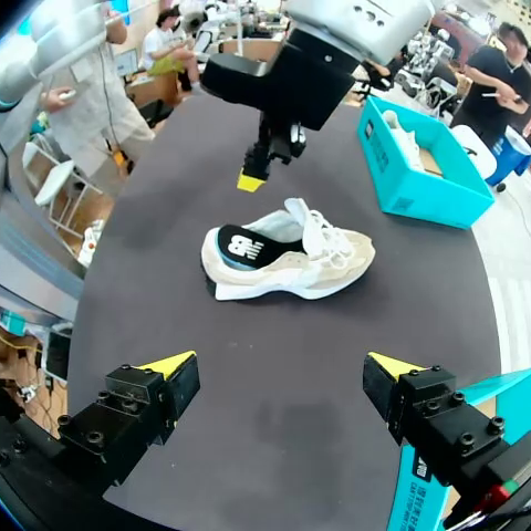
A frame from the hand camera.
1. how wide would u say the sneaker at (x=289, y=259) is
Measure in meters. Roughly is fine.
0.15 meters
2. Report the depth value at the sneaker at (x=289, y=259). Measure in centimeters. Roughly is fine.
30 centimeters
